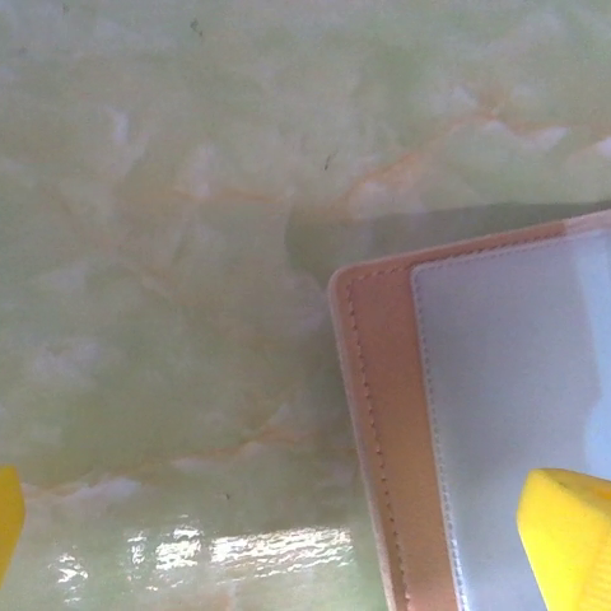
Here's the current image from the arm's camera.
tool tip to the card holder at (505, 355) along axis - 3.0 centimetres.
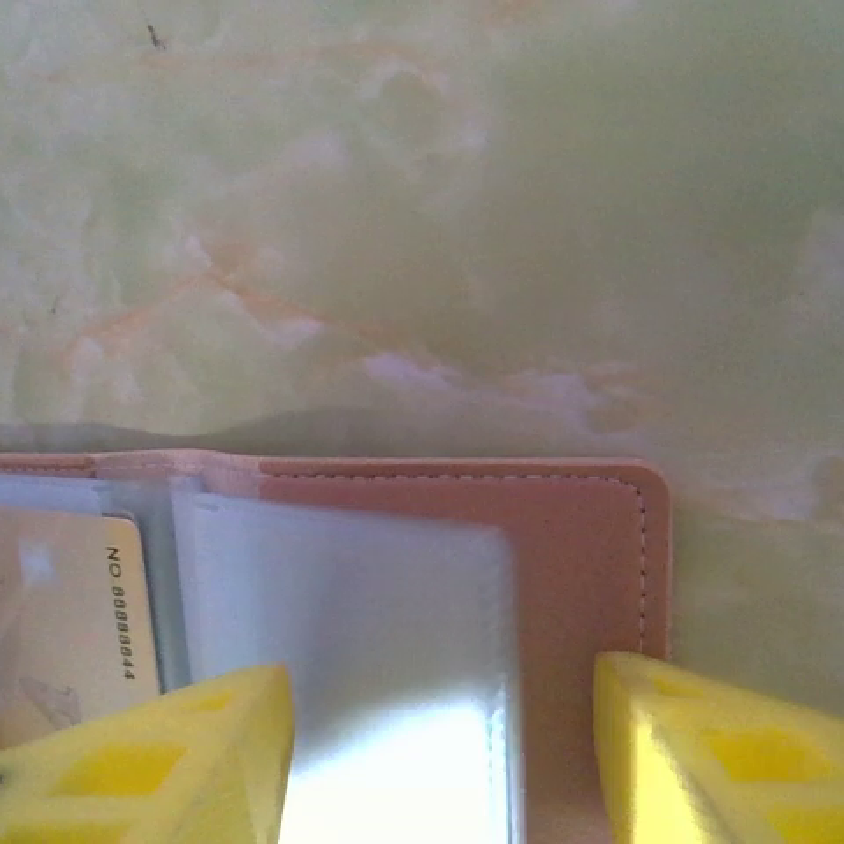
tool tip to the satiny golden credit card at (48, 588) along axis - 4.0 centimetres.
